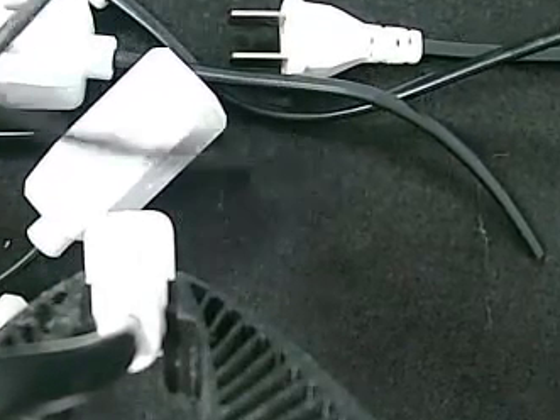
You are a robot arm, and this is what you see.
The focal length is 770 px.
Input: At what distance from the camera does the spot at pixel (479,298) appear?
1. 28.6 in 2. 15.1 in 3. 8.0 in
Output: 3. 8.0 in
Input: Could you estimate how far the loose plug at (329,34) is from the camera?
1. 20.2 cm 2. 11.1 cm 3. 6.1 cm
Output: 1. 20.2 cm
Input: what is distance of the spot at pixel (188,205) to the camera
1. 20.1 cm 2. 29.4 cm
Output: 1. 20.1 cm
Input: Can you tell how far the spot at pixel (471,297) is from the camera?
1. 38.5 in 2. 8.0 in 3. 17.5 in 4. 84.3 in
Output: 2. 8.0 in
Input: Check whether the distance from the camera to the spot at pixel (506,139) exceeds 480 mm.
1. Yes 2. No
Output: 2. No
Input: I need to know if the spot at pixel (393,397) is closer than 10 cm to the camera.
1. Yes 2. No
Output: 2. No
